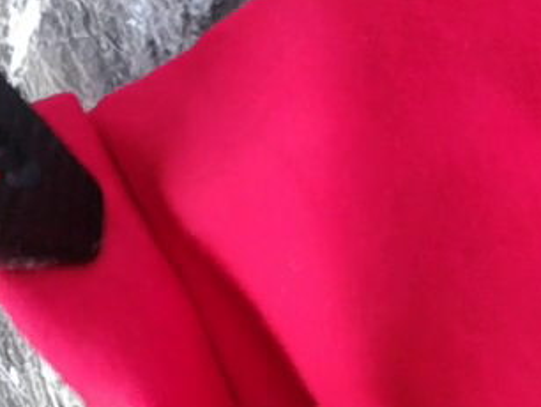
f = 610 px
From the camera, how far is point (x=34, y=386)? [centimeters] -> 14.4
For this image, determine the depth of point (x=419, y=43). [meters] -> 0.072
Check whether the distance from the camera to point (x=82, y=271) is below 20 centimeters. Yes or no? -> yes
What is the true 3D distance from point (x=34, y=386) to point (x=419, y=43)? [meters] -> 0.126
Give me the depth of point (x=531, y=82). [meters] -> 0.065
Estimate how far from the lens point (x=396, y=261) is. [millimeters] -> 74
